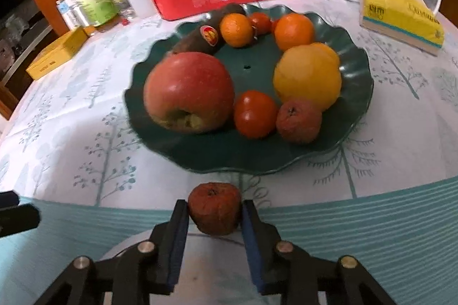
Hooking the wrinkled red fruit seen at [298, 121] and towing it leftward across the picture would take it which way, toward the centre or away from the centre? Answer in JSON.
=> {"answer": "toward the centre"}
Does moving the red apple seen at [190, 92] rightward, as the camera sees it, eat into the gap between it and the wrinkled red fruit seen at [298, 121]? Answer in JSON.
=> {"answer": "yes"}
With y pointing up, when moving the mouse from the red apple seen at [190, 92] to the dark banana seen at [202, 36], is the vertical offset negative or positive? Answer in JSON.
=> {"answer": "positive"}
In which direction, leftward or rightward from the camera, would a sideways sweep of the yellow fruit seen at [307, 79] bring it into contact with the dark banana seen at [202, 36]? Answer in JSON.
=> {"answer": "leftward"}
